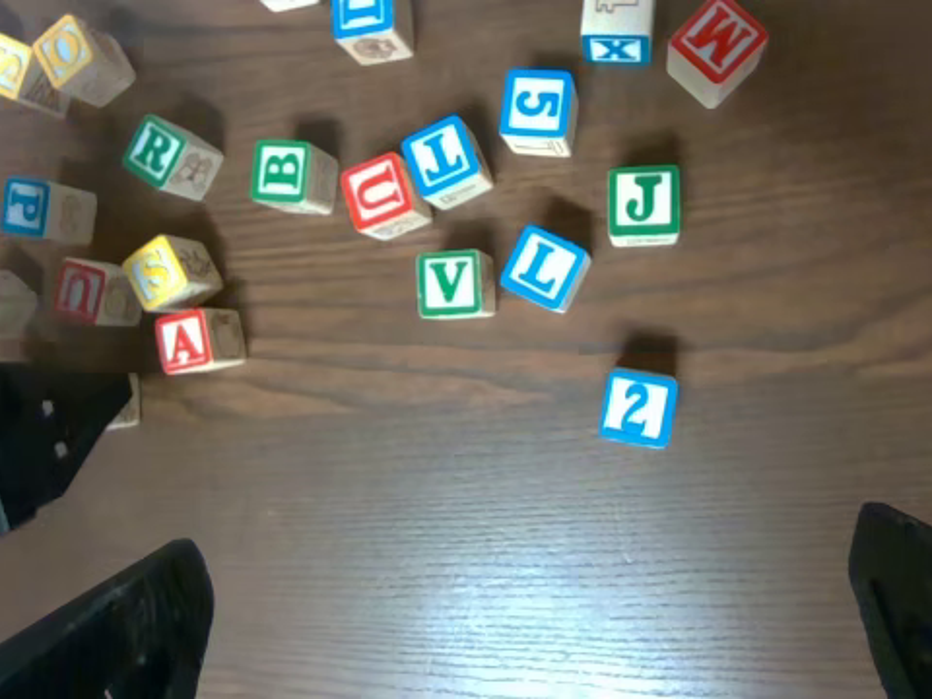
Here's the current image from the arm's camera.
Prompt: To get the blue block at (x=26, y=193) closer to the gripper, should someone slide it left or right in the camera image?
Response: right

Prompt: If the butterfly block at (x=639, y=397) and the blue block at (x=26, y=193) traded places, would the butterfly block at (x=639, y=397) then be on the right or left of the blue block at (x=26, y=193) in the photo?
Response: left

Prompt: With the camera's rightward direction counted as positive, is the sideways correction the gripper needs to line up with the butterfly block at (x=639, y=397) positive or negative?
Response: positive

